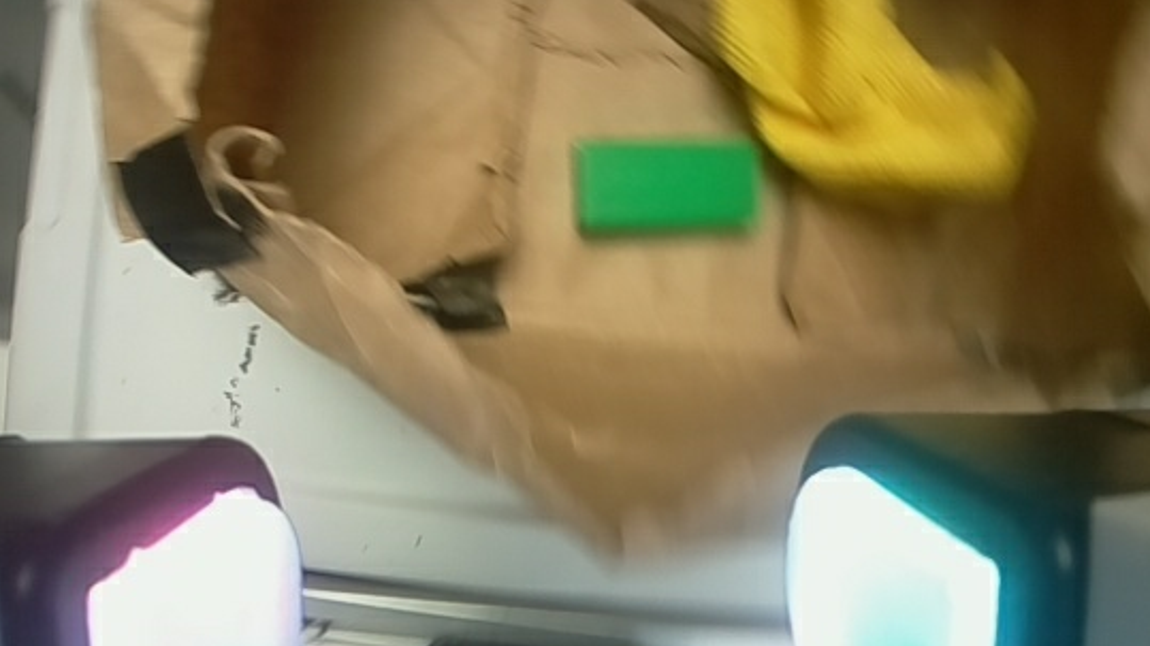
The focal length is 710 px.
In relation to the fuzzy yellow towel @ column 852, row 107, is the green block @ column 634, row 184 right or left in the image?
left
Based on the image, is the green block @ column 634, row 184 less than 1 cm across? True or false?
false
